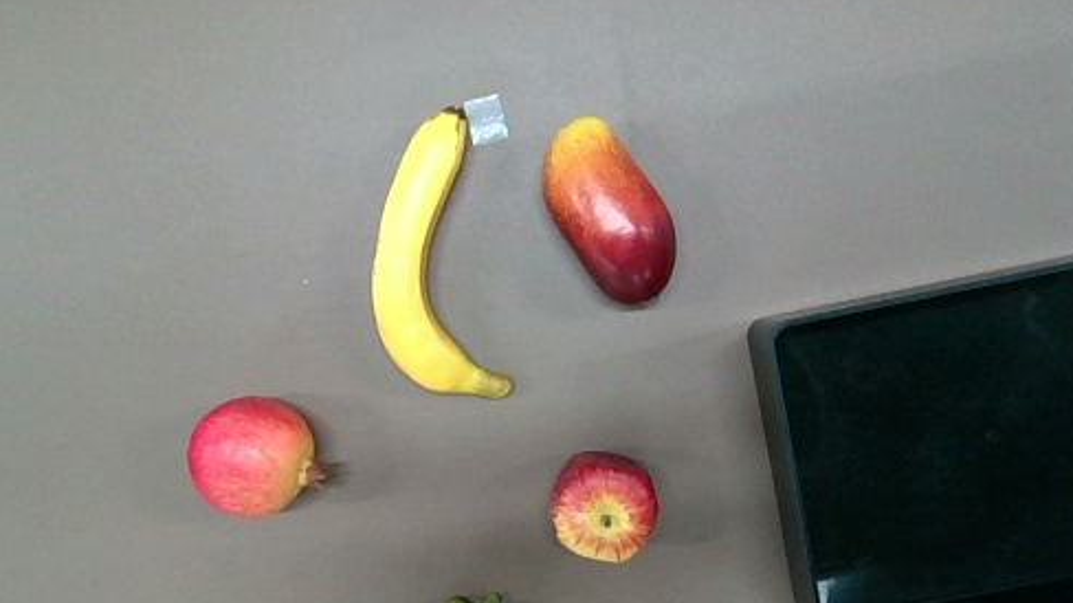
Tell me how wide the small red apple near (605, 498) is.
6.4 cm.

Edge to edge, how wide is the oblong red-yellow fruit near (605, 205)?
6.2 cm.

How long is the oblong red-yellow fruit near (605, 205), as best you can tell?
11.6 cm.

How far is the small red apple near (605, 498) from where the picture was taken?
52.4 cm.

